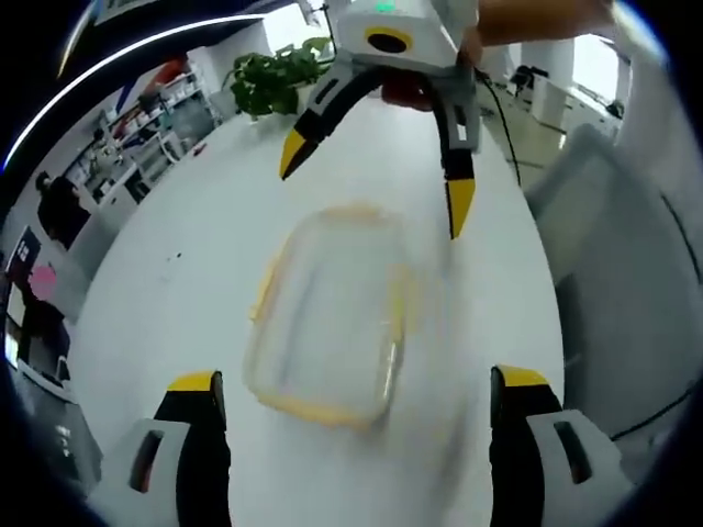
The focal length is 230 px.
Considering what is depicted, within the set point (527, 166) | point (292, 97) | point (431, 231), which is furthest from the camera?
point (527, 166)

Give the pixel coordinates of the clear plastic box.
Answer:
(324, 318)

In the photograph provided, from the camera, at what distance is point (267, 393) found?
201 millimetres

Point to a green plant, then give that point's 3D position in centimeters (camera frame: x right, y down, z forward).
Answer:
(269, 77), at (-24.4, -51.9, 45.6)

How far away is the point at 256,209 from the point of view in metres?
0.38

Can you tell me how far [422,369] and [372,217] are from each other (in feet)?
0.67

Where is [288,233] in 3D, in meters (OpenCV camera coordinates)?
(-0.100, -0.045, 0.326)

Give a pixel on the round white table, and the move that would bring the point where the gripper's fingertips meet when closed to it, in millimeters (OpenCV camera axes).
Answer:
[197,275], offset (-258, -33, 190)

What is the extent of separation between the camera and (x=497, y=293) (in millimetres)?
224

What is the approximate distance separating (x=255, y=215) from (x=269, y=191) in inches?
2.60

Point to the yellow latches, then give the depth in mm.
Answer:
(264, 291), 275 mm

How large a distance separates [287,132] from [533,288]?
2.286 ft

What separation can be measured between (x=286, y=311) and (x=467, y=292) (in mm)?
203

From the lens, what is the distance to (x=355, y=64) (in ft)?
0.42

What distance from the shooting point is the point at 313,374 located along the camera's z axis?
208 millimetres

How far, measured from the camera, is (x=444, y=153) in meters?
0.15

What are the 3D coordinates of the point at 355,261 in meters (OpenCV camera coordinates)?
(-0.003, -0.003, 0.278)

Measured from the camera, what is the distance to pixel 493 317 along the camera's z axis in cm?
21.0

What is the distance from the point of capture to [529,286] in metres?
0.22

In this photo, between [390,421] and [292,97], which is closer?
[390,421]

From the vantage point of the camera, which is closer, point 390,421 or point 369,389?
point 390,421
